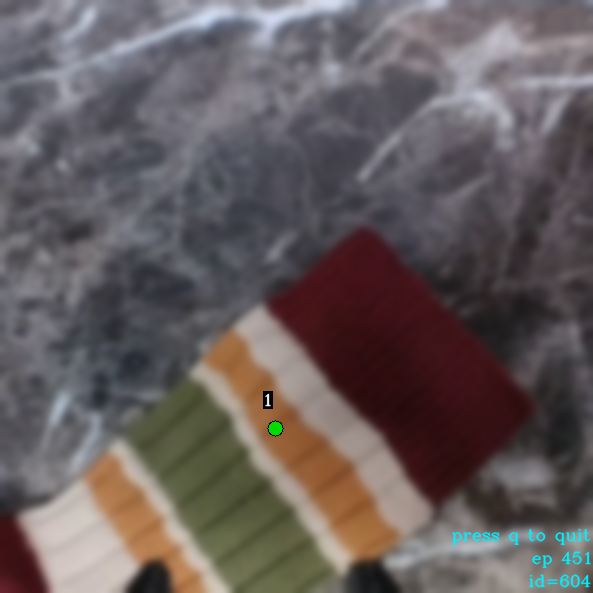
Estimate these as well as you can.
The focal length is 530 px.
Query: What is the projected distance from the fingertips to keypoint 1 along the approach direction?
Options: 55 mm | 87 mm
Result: 55 mm
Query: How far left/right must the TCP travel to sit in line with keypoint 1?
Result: 4 mm right
